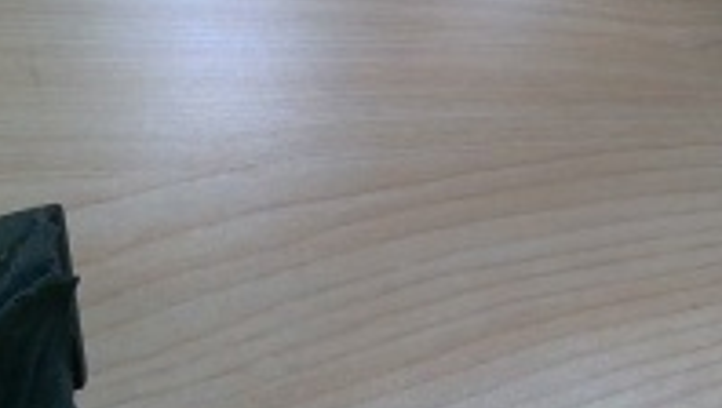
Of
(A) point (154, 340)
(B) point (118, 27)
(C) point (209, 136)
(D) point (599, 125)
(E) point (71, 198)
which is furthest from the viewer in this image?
(D) point (599, 125)

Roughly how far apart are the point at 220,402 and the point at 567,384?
0.069 m

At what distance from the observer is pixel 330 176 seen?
0.188 m

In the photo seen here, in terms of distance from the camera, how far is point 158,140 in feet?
0.602

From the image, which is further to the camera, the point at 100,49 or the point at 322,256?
the point at 100,49

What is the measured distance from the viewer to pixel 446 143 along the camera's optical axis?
209mm

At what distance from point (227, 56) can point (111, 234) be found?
2.83 inches

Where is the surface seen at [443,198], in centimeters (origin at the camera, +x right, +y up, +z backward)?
(2.0, 0.1, -19.2)

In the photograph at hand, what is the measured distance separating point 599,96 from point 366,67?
0.250 ft

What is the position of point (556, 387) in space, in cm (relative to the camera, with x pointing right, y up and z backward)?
(3.9, -3.7, -15.7)

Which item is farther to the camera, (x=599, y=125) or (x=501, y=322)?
(x=599, y=125)

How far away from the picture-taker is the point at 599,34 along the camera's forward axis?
0.277m

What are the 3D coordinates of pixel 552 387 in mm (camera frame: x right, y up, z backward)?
(39, -37, -157)

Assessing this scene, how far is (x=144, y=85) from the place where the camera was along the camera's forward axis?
197mm

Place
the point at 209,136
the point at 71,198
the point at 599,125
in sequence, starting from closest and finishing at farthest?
the point at 71,198 → the point at 209,136 → the point at 599,125

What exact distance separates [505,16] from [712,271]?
0.117m

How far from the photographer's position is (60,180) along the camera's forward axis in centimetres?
16.8

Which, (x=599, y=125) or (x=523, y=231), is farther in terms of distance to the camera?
(x=599, y=125)

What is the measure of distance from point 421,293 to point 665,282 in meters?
0.065

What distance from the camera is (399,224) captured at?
0.182 meters

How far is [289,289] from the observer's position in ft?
0.525

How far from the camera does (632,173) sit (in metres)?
0.220

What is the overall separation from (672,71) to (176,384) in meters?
0.208
